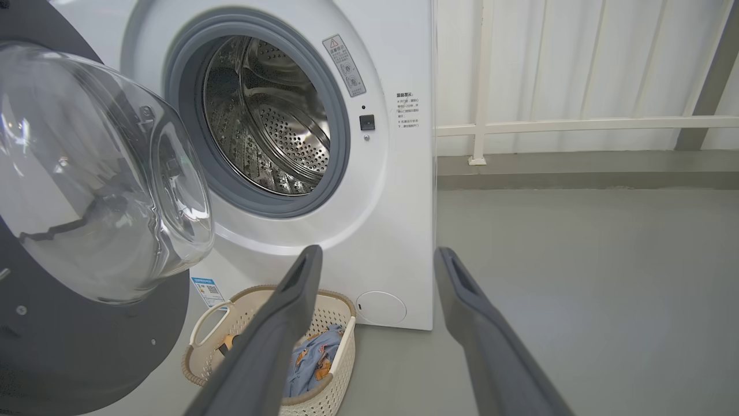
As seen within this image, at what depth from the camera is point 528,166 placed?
118.9 cm

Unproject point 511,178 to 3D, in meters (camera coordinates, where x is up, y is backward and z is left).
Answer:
(0.113, -1.165, -0.591)

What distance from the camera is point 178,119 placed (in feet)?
1.226

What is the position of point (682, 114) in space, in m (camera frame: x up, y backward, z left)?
(0.340, -0.994, -1.172)

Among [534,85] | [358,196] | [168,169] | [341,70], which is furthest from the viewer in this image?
[534,85]

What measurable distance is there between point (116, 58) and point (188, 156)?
0.777ft

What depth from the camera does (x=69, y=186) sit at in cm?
22.2

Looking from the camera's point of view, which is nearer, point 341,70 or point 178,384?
point 341,70

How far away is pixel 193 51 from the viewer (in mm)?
420

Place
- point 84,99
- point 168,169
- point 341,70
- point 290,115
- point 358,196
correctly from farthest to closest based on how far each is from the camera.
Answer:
point 290,115 → point 358,196 → point 341,70 → point 168,169 → point 84,99

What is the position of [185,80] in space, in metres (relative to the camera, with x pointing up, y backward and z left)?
(0.203, -0.458, 0.294)

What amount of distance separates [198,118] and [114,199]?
316 millimetres

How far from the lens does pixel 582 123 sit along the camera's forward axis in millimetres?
1101

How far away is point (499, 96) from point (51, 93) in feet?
4.175

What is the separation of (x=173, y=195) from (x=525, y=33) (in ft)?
4.033

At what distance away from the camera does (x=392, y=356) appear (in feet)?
1.898

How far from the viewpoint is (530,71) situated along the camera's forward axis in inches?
42.54

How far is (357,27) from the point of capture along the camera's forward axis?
0.344 metres

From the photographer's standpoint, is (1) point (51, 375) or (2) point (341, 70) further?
(2) point (341, 70)

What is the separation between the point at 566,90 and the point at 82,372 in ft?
4.728

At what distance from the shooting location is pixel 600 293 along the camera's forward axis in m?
0.659

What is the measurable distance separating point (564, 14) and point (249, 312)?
4.407ft

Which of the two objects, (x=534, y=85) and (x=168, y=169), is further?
(x=534, y=85)
